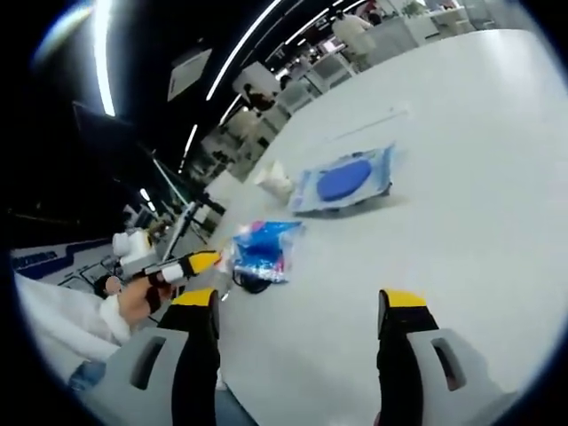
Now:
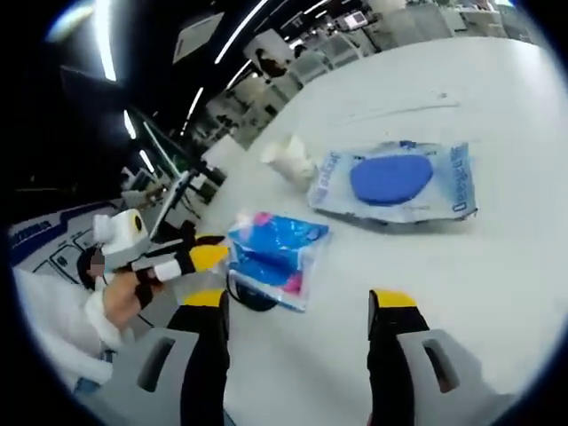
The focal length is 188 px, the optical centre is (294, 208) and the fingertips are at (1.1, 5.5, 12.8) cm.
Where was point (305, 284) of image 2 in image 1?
[288, 262]
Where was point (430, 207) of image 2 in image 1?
[365, 192]
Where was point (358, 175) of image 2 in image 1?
[322, 183]
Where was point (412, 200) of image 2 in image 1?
[355, 191]
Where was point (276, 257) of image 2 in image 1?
[266, 245]
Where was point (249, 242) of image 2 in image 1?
[248, 241]
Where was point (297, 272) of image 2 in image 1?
[280, 253]
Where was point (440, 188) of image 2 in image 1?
[373, 178]
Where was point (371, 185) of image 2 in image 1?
[330, 187]
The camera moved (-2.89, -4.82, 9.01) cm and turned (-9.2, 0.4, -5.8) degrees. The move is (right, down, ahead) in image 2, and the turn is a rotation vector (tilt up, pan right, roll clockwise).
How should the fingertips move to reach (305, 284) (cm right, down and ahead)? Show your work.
Same point in image 1: (288, 262)
Lens distortion: small
Corrected for the turn = (288, 262) rotated by (9.2, -0.4, 5.8) degrees = (283, 230)
Shift in y = 230 - 284 = -54 px
Pixels from centre = 230 - 208 = 22 px
Depth = (focal length * move down - pixels from centre * move ahead) / shift = (188 * (-4.82) - 22 * 9.01) / (-54) = (-906.16 - 198.22) / (-54) = -1104.38 / (-54) = 20.5 cm
Right of the camera: about 1.3 cm
Down from the camera: about 8.8 cm
From the fingertips = (right, down, depth) - fingertips = (1.3, 8.8, 20.5) - (1.1, 5.5, 12.8) = (0.2, 3.3, 7.7) cm
Between the fingers? no
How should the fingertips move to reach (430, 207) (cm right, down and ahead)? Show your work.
Same point in image 1: (365, 192)
Lens distortion: too large to triangulate
Estimated depth: about 14.0 cm
Right of the camera: about 12.6 cm
Down from the camera: about -0.1 cm
From the fingertips = (right, down, depth) - fingertips = (12.6, -0.1, 14.0) - (1.1, 5.5, 12.8) = (11.5, -5.6, 1.2) cm
Between the fingers? no
